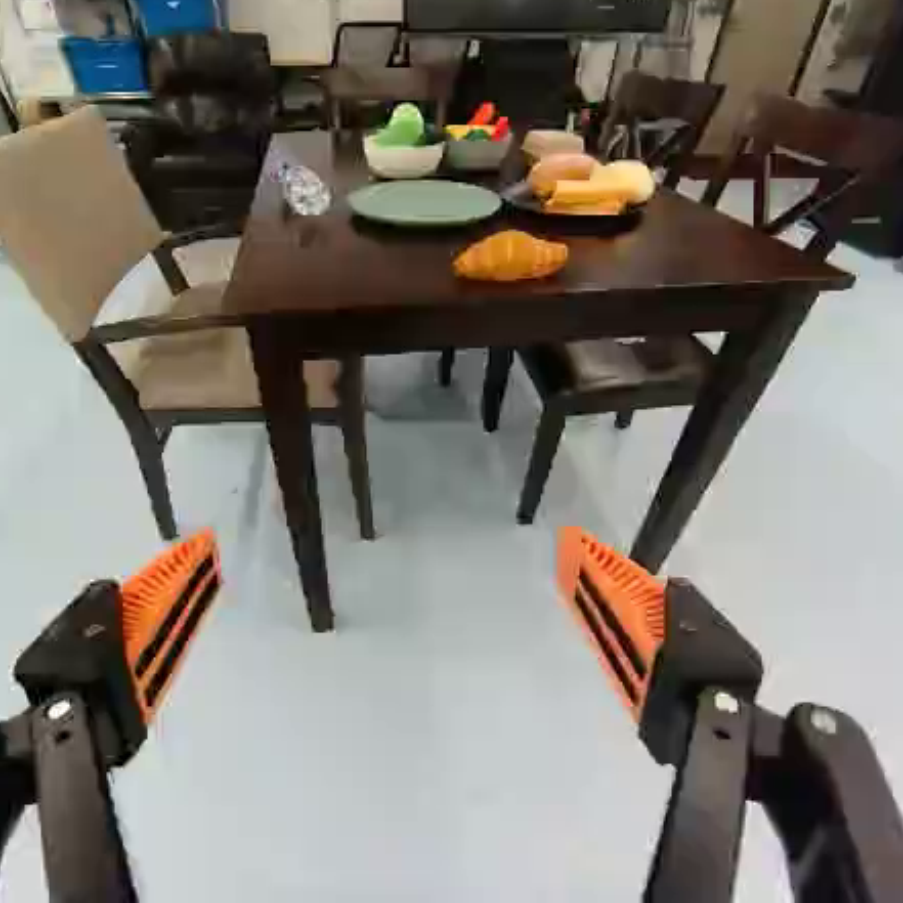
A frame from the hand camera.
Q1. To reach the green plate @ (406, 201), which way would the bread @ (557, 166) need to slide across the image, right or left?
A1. left

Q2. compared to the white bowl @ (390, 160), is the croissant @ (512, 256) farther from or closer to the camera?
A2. closer

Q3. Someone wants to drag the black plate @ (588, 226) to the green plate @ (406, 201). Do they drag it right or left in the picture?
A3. left

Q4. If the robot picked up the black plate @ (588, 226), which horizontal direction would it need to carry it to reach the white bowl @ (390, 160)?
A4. left

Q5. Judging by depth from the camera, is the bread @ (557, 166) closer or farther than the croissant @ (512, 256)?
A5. farther

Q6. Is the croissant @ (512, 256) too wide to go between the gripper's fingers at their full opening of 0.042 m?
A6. yes

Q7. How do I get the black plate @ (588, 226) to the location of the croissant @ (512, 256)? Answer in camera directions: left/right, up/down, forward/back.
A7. left by 0.163 m; down by 0.111 m; back by 0.179 m

